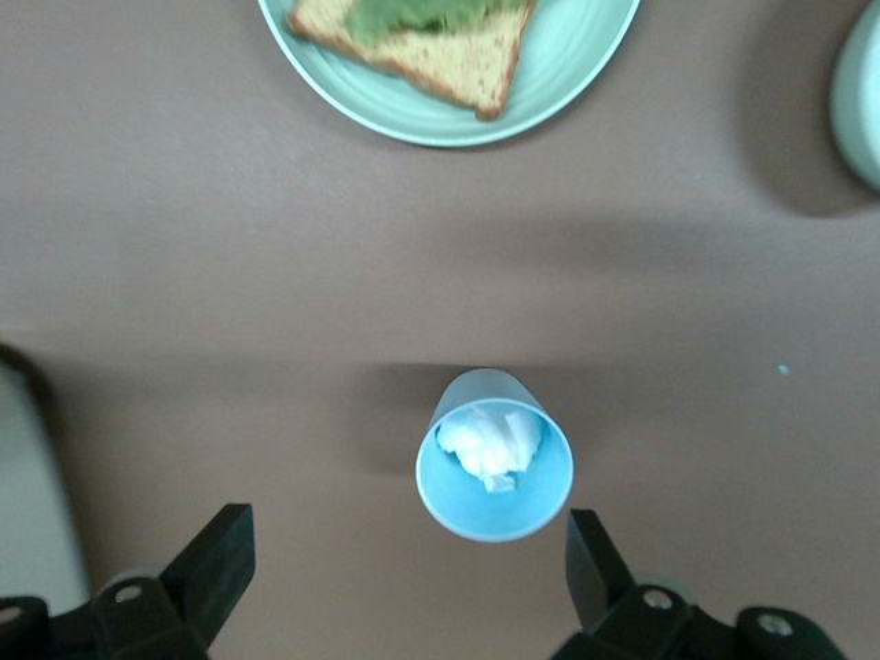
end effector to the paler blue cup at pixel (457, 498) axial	13.0 cm.
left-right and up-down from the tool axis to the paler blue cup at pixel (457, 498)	Right by 1.7 cm; down by 4.0 cm.
